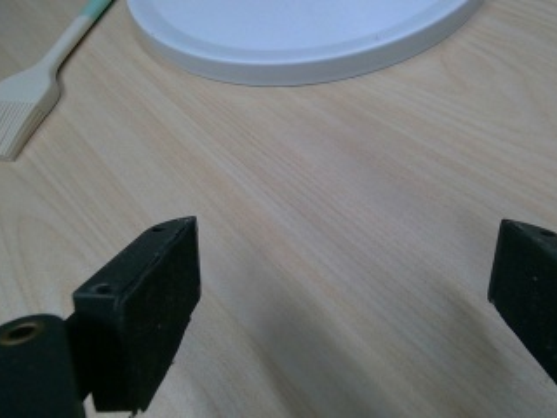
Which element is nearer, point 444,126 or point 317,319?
point 317,319

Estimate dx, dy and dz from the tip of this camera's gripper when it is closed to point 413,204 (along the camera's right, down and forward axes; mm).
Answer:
(30, -8, 19)

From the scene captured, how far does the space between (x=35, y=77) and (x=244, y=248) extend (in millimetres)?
146

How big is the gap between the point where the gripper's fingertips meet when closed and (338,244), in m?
0.017

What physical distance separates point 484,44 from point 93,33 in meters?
0.206

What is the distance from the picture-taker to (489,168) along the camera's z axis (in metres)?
0.131

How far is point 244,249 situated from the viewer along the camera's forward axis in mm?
134

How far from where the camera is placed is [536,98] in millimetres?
143

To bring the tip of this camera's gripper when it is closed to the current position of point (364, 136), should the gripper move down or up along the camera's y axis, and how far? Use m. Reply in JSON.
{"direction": "up", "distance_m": 0.035}

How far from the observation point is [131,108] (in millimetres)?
182

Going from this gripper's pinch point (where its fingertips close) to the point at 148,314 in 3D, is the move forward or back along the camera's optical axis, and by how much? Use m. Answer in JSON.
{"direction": "back", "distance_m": 0.041}

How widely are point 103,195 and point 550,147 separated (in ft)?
0.567

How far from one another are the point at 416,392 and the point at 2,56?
0.266 metres

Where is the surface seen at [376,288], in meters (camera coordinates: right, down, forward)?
(0.031, 0.025, 0.118)

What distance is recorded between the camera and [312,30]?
17.3cm

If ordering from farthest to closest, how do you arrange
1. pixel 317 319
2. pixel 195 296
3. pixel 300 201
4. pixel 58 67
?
1. pixel 58 67
2. pixel 300 201
3. pixel 317 319
4. pixel 195 296

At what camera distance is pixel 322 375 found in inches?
4.26

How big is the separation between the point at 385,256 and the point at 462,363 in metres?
0.038

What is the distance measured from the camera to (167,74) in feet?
0.624

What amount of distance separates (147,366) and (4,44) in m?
0.243

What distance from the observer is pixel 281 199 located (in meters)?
0.141

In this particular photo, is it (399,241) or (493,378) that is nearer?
(493,378)

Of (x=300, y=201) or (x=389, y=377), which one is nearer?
(x=389, y=377)

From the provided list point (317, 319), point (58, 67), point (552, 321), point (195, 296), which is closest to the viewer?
point (552, 321)

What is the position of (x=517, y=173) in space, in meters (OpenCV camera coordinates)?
(0.085, -0.013, 0.128)

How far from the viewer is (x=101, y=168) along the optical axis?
0.166 meters

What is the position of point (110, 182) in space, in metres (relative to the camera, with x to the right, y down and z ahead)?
(-0.069, -0.011, 0.161)
